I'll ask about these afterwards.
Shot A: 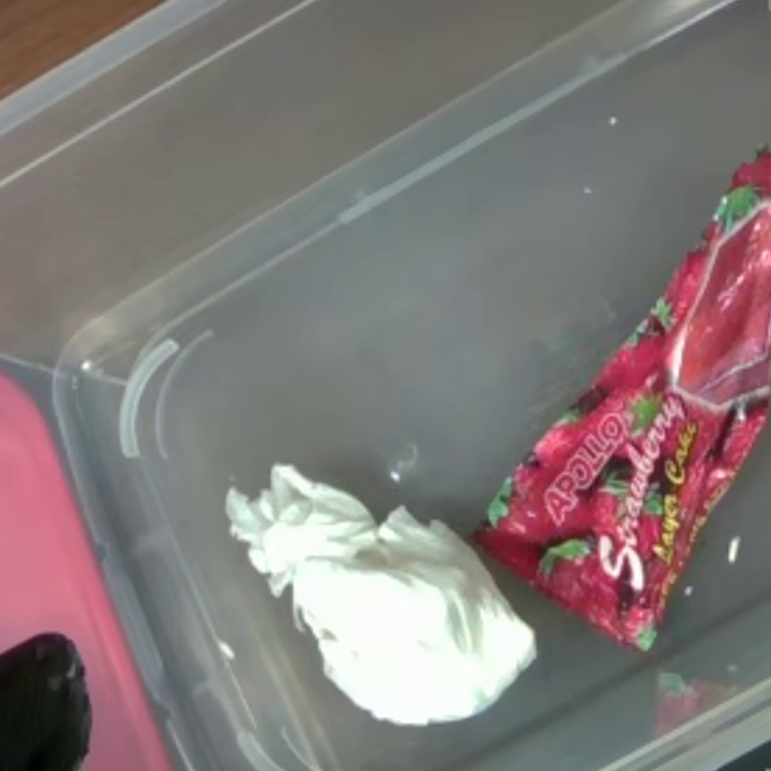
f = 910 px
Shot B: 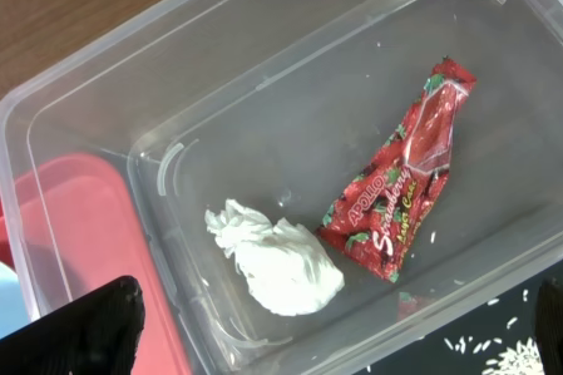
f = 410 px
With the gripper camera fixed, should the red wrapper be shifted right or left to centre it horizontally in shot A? Left
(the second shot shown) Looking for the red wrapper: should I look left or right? Right
